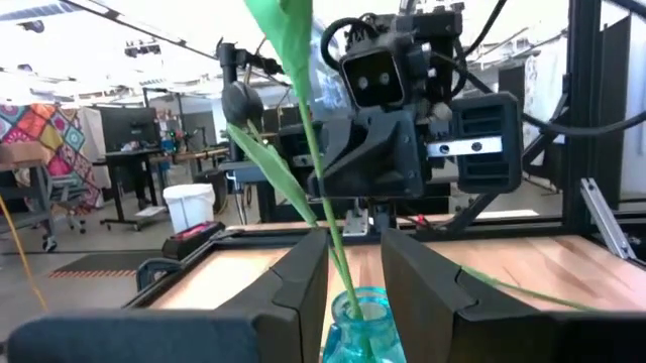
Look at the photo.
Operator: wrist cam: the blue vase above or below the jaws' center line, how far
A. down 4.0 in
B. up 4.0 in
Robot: A
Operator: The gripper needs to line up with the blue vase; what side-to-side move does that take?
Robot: right 0.5 in
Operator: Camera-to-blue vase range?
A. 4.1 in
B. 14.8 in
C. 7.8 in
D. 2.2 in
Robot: C
